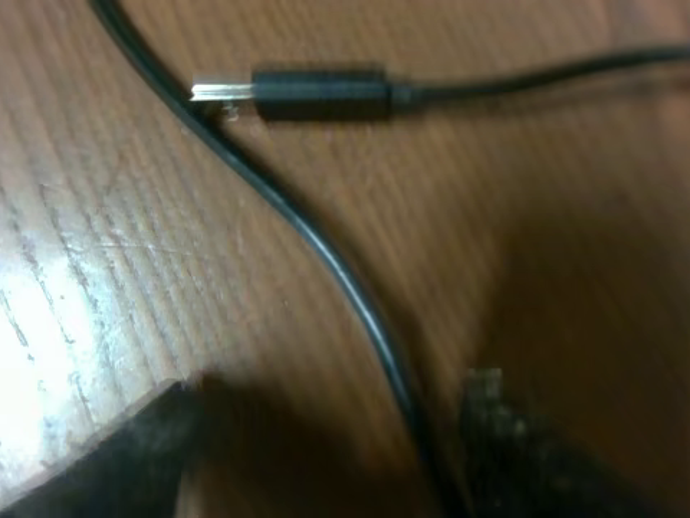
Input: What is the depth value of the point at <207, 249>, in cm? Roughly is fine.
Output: 10 centimetres
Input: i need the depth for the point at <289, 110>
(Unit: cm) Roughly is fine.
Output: 10 centimetres
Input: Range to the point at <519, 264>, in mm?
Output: 115 millimetres
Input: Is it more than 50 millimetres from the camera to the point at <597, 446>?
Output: yes
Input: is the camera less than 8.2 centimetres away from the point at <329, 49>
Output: no
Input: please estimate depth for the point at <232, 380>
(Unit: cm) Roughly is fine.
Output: 10 centimetres
